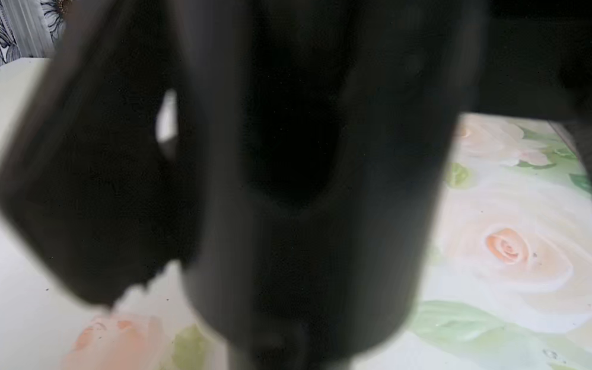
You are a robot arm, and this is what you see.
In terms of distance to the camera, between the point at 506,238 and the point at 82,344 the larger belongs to the point at 506,238.
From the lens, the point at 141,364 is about eighteen centimetres away.
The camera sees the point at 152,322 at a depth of twenty centimetres.
